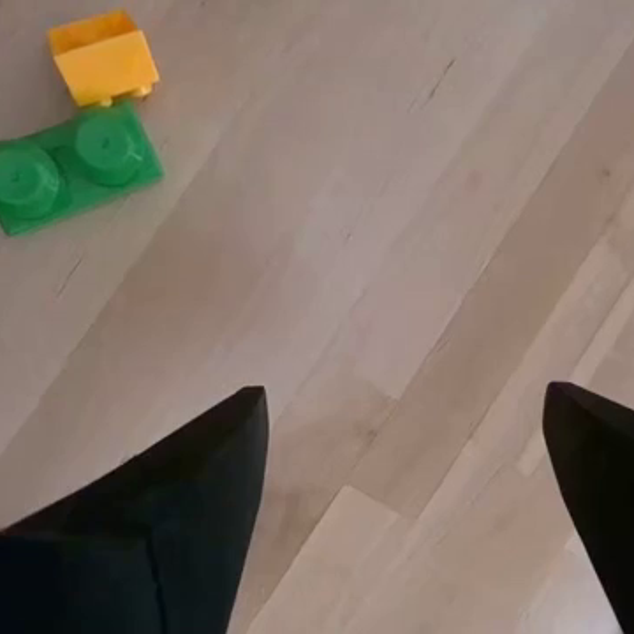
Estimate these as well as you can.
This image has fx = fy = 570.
Turn the image a quarter turn counterclockwise. Which of the yellow block near (x=99, y=46) or the green brick near (x=60, y=169) would then be further right?
The green brick.
Nudging the yellow block near (x=99, y=46) so it sits further from the image's vertical centre line means moving it which way, right or left?
Left.
Within the frame, could more equal-width items be lined up side by side to the right of the green brick near (x=60, y=169) than to its left?
Yes.
